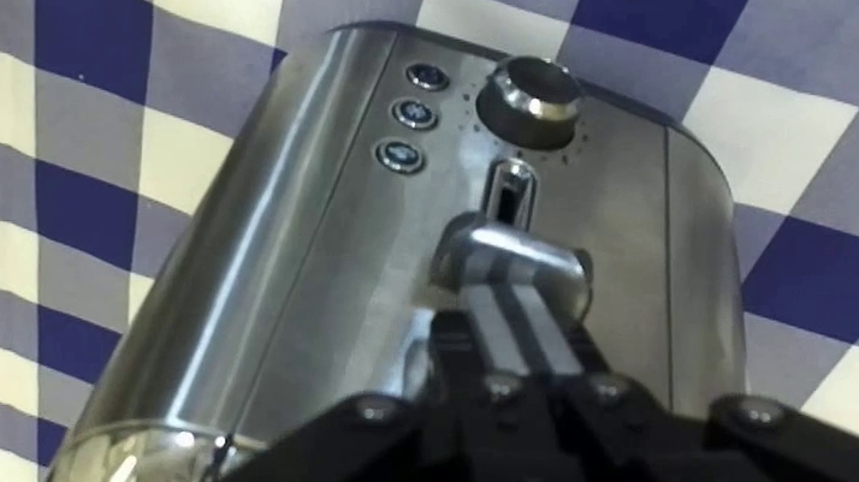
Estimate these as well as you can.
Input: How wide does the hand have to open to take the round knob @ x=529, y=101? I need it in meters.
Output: 0.025 m.
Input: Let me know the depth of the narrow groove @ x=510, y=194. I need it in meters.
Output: 0.216 m.
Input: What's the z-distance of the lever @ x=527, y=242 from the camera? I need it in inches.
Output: 7.3 in.
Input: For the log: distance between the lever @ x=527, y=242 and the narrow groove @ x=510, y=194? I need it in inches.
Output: 1.3 in.
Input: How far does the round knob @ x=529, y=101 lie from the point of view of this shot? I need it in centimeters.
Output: 22.7 cm.
